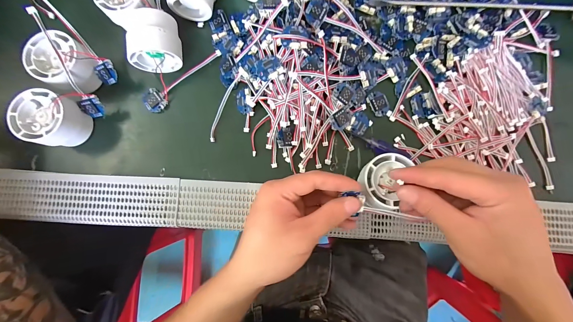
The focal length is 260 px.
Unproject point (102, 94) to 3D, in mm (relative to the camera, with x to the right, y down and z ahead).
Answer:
(-218, -79, 310)

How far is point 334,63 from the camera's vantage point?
0.299m

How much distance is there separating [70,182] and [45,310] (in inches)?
5.59

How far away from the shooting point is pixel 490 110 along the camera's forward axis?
11.68 inches

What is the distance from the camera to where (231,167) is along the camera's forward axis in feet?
0.999

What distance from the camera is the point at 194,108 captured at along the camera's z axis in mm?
316

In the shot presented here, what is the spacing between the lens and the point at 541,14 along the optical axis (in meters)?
0.321

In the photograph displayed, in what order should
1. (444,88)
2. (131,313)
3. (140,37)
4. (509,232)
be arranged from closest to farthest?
(509,232)
(140,37)
(444,88)
(131,313)

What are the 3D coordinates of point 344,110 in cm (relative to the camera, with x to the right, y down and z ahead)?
(6.5, -5.7, 29.5)

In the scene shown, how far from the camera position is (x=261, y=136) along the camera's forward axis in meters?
0.308

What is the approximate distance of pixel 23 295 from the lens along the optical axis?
0.269 metres

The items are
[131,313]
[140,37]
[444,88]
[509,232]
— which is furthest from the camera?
[131,313]

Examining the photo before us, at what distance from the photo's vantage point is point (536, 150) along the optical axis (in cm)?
30.7

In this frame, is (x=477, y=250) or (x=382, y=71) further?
(x=382, y=71)

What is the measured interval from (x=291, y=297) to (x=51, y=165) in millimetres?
361

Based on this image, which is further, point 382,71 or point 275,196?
point 382,71

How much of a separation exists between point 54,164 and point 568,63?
749 mm

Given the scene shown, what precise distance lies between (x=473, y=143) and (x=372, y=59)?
0.495 ft

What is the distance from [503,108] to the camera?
0.989 feet

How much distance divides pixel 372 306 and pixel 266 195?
29.5cm

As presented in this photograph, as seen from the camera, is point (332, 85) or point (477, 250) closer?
point (477, 250)

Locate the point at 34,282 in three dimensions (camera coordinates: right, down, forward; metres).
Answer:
(-0.277, 0.133, 0.287)

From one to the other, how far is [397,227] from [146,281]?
3.242ft
